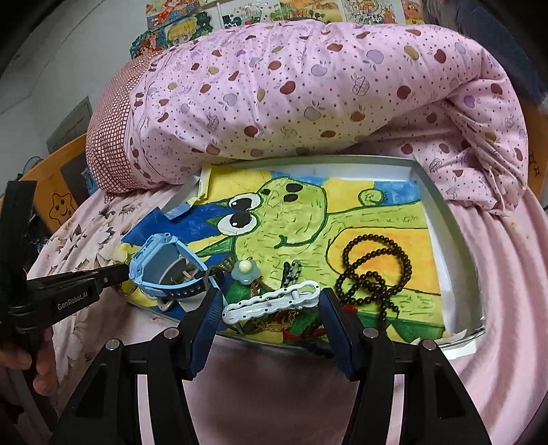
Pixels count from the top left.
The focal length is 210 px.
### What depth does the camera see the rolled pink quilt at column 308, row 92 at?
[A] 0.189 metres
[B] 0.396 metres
[A]

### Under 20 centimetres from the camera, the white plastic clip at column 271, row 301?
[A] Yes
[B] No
[A]

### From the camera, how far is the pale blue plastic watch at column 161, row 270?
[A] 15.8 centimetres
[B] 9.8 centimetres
[A]

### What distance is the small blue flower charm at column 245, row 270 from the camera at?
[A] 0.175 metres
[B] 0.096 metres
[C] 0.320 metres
[A]

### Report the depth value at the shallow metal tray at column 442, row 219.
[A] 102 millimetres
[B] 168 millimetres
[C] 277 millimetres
[B]

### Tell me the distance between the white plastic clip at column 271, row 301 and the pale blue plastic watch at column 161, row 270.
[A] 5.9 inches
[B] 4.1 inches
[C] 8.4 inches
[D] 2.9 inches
[B]

